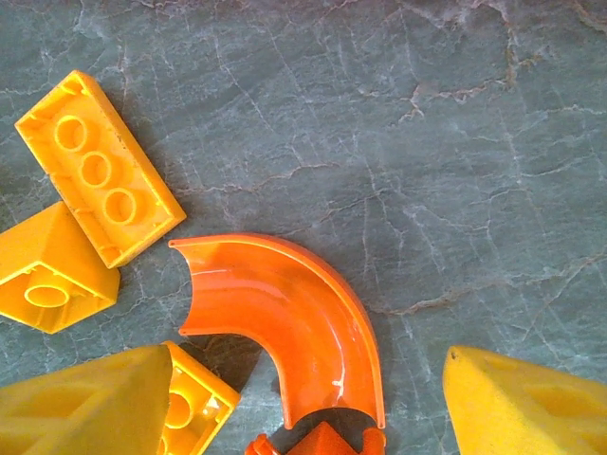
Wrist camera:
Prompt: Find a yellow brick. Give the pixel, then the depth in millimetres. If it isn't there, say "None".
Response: (194, 408), 119mm

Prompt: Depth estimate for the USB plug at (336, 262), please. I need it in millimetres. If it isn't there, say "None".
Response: None

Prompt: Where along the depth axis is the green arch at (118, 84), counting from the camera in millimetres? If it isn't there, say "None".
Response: None

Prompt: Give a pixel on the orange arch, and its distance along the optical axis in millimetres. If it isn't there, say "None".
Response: (285, 313), 125mm

